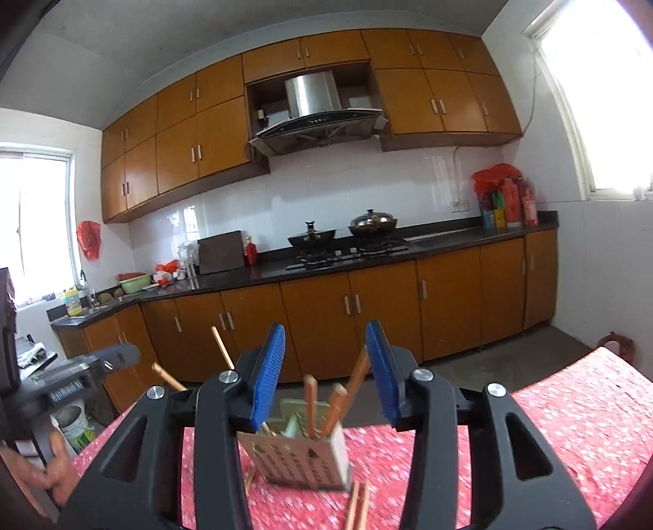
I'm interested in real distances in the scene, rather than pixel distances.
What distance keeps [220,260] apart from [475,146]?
89.21 inches

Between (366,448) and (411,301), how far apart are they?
1.083 meters

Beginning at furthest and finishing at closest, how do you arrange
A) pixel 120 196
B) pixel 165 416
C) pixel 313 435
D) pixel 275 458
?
1. pixel 120 196
2. pixel 275 458
3. pixel 313 435
4. pixel 165 416

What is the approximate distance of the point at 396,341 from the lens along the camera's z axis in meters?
1.368

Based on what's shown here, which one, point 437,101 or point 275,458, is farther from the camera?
point 437,101

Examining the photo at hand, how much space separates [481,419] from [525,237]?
167.1cm

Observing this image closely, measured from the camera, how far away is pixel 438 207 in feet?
5.775

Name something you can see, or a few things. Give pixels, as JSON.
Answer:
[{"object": "bucket", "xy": [76, 424]}]

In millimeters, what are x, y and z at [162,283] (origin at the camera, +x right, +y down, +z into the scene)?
(-1358, 149, 1772)

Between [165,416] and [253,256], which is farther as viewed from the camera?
[253,256]

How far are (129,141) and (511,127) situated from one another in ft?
10.056

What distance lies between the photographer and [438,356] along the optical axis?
4.519 feet

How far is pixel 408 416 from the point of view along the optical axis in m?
0.067

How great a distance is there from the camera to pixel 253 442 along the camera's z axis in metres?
0.240

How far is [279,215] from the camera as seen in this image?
1850mm

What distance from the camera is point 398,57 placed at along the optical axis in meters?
1.262

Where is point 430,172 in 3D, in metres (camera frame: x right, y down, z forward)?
(0.799, -0.713, 1.725)

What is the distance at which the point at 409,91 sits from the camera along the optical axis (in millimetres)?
1308
